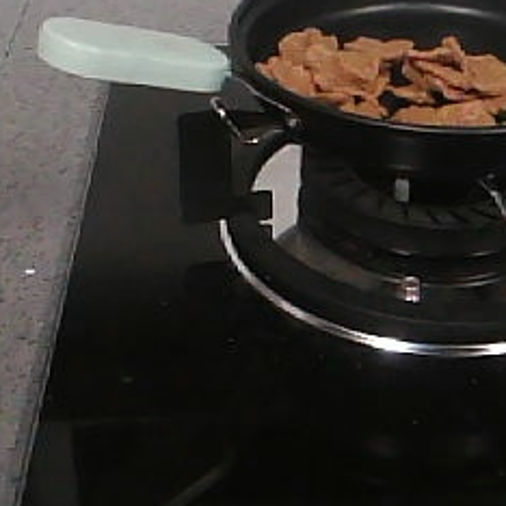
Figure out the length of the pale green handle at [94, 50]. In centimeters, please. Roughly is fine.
About 6 centimeters, I think.

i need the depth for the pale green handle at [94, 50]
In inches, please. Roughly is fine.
13 inches.

